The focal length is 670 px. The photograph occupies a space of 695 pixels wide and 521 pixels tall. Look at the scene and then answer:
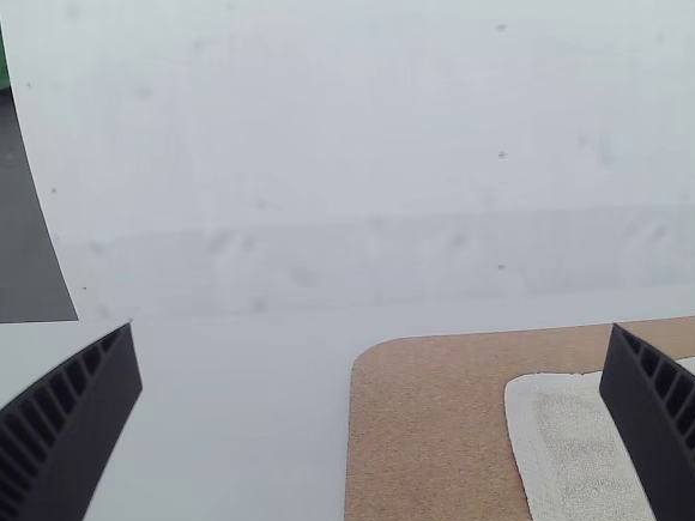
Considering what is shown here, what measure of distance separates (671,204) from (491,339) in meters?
0.441

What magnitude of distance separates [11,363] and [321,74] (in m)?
0.440

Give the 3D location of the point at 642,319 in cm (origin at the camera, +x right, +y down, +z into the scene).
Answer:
(22.1, 4.3, 45.4)

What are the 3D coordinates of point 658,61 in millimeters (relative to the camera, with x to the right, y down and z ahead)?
(352, -231, 648)

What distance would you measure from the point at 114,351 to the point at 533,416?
1.038ft

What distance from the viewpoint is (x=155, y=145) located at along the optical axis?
749 millimetres

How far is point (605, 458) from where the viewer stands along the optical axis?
344 millimetres

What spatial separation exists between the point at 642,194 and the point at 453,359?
0.445 meters

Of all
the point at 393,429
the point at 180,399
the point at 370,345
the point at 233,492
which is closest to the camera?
the point at 233,492

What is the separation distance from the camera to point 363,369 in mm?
440

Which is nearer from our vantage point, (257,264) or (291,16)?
(291,16)

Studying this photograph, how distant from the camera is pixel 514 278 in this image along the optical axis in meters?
0.821

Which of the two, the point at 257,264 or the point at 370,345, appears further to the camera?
the point at 257,264

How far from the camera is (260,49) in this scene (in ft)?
2.244

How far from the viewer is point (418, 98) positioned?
27.68 inches

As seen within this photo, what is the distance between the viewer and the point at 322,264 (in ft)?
2.705

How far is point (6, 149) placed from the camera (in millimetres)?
3588

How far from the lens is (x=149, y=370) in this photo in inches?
18.11

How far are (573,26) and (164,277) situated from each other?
595 millimetres

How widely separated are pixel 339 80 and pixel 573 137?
27.3 centimetres

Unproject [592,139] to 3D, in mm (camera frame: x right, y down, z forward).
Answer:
(282, -142, 711)

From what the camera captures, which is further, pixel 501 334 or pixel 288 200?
pixel 288 200

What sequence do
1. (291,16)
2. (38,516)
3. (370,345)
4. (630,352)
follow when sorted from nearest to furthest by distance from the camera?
(38,516), (630,352), (370,345), (291,16)
